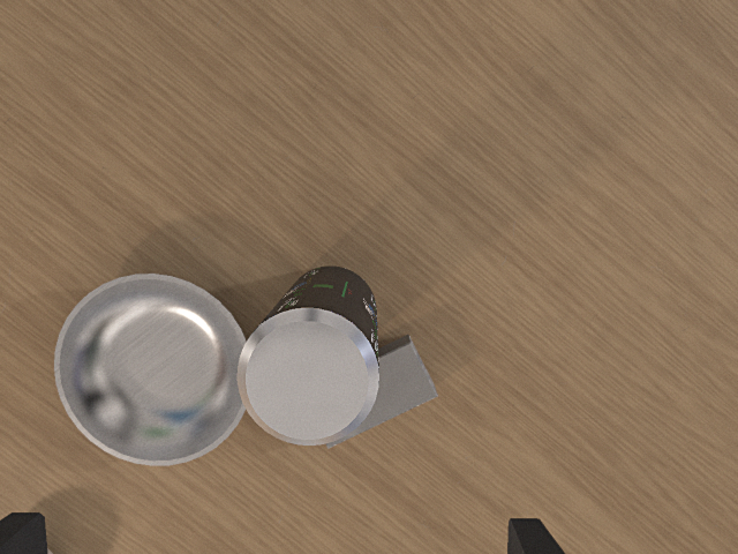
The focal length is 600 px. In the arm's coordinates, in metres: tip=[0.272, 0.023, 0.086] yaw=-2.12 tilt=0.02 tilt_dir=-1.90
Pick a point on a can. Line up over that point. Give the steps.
Can: at (314, 359)
Where the gripper would land: (317, 393)
Error right in the image: about -0.001 m
Error up in the image: about 0.013 m
Image right, in the arm's axes = (cos(yaw), sin(yaw)) = (cos(-2.12), sin(-2.12)) = (-0.522, -0.853)
Image up, in the arm's axes = (-sin(yaw), cos(yaw)) = (0.853, -0.522)
Move = error right * image right + error up * image up = -0.001 * (-0.522, -0.853) + 0.013 * (0.853, -0.522) = (0.012, -0.006) m
Goal = tip + move = (0.272, 0.023) + (0.012, -0.006) = (0.284, 0.017) m
Distance to move = sqrt(0.012^2 + (-0.006)^2) = 0.013 m
Lined up before moving (within 0.02 m)? 0.013 < 0.02, so yes
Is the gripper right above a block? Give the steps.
Block: at (397, 384)
Where the gripper would land: (317, 393)
Error right in the image: about 0.034 m
Error up in the image: about -0.035 m
Image right, in the arm's axes = (cos(yaw), sin(yaw)) = (cos(-2.12), sin(-2.12)) = (-0.522, -0.853)
Image up, in the arm's axes = (-sin(yaw), cos(yaw)) = (0.853, -0.522)
Move = error right * image right + error up * image up = 0.034 * (-0.522, -0.853) + (-0.035) * (0.853, -0.522) = (-0.048, -0.011) m
Goal = tip + move = (0.272, 0.023) + (-0.048, -0.011) = (0.224, 0.012) m
Distance to move = sqrt((-0.048)^2 + (-0.011)^2) = 0.049 m
Lined up (within 0.02 m)? 0.049 >= 0.02, so no
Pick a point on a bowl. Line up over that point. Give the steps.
Bowl: at (151, 369)
Where the gripper would land: (317, 393)
Error right in the image: about -0.110 m
Error up in the image: about -0.031 m (measured in the arm's xy plane; from this camera angle, the point appears above the landing spot)
Image right, in the arm's axes = (cos(yaw), sin(yaw)) = (cos(-2.12), sin(-2.12)) = (-0.522, -0.853)
Image up, in the arm's axes = (-sin(yaw), cos(yaw)) = (0.853, -0.522)
Move = error right * image right + error up * image up = -0.110 * (-0.522, -0.853) + (-0.031) * (0.853, -0.522) = (0.031, 0.110) m
Goal = tip + move = (0.272, 0.023) + (0.031, 0.110) = (0.303, 0.133) m
Distance to move = sqrt(0.031^2 + 0.110^2) = 0.114 m
Lined up before moving (within 0.02 m)? 0.114 >= 0.02, so no
